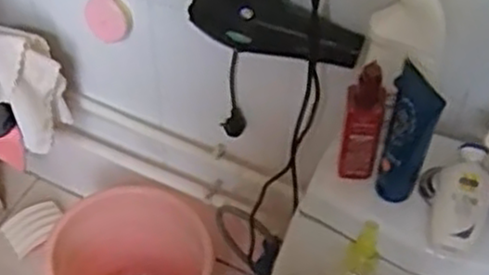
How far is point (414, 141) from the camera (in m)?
0.840
